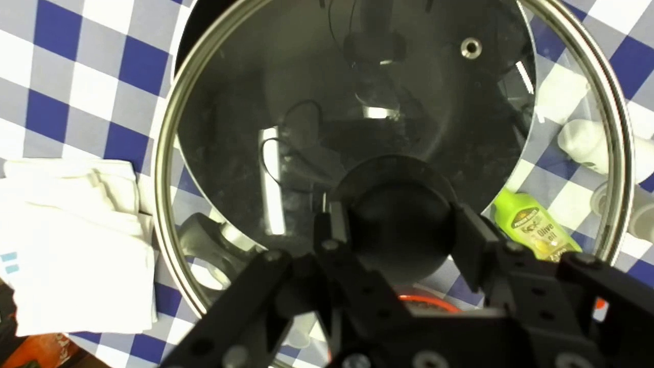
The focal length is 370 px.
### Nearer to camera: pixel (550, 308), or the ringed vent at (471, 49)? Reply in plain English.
In the comparison between pixel (550, 308) and the ringed vent at (471, 49), the closer to the camera is pixel (550, 308).

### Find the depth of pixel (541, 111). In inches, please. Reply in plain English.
The range from the camera to pixel (541, 111) is 13.7 inches.

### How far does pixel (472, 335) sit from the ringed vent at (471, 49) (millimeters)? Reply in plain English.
Going straight from the ringed vent at (471, 49) to pixel (472, 335) covers 144 millimeters.

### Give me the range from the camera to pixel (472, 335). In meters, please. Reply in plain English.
Along the camera's viewing axis, pixel (472, 335) is 0.090 meters out.

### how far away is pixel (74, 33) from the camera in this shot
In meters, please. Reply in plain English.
From the viewpoint of this photo, pixel (74, 33) is 0.341 meters away.

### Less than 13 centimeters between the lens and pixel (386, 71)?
no

